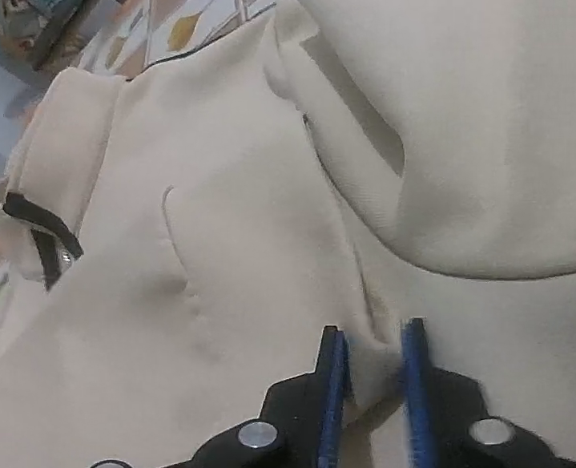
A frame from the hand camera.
Camera-to-spot at pixel (x=163, y=388) range, in centimeters? Just the number. 18.2
Is the distance from the camera to the spot at pixel (x=49, y=310) smaller than the distance from the camera to the spot at pixel (x=127, y=423)? (yes/no) no
Depth order question: does the spot at pixel (x=420, y=18) come after the spot at pixel (x=517, y=119) going away from the camera? (yes/no) yes
